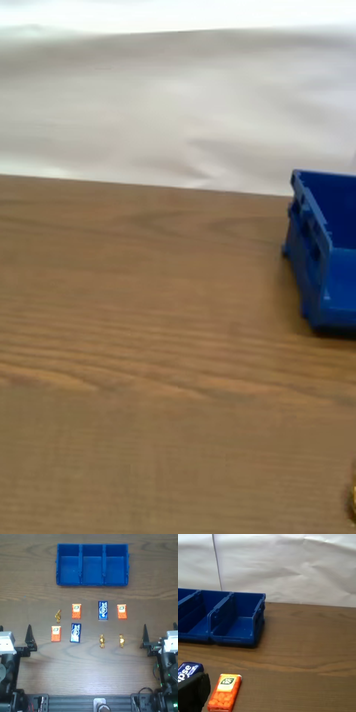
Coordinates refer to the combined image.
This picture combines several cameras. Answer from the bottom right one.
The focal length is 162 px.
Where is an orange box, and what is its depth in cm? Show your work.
Pixel: (224, 691)
Opposite edges: (214, 689), (236, 696)
Apparent size = sqrt((236 - 214)^2 + (696 - 689)^2) = 23 px
True size ≈ 3.9 cm
Depth = focal length * true size / apparent size = 162 * 3.9 / 23 = 27.5 cm
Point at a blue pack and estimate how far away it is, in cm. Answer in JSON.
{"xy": [180, 675], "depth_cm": 27.2}
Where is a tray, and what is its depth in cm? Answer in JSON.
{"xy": [198, 615], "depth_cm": 46.2}
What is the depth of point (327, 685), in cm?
30.1
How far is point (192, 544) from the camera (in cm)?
52.5
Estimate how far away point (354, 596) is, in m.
0.594
